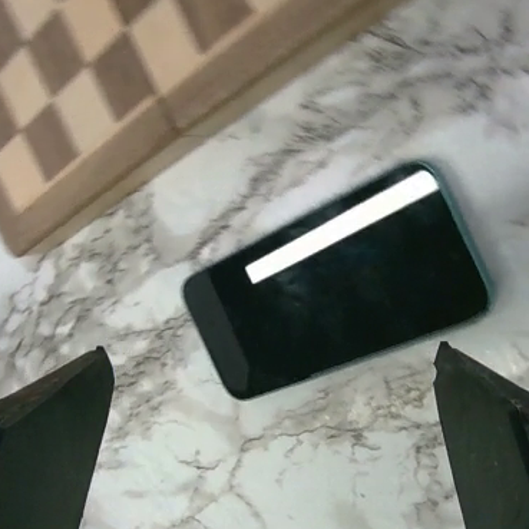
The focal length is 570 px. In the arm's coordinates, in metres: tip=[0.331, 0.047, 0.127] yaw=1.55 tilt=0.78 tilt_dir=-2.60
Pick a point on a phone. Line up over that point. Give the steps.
Phone: at (379, 270)
Spot straight below the gripper: (393, 283)
Gap right in the picture ~ -0.006 m
Gap up in the picture ~ 0.005 m
Picture right, in the arm's axes = (cos(yaw), sin(yaw)) = (cos(1.55), sin(1.55)) = (0.021, 1.000)
Picture up, in the arm's axes = (-sin(yaw), cos(yaw)) = (-1.000, 0.021)
Move = gap right * picture right + gap up * picture up = -0.006 * (0.021, 1.000) + 0.005 * (-1.000, 0.021) = (-0.005, -0.006) m
New position = tip + move = (0.331, 0.047) + (-0.005, -0.006) = (0.326, 0.041) m
Distance to move = sqrt((-0.005)**2 + (-0.006)**2) = 0.008 m
Lined up already (within 0.02 m)? 0.008 < 0.02, so yes
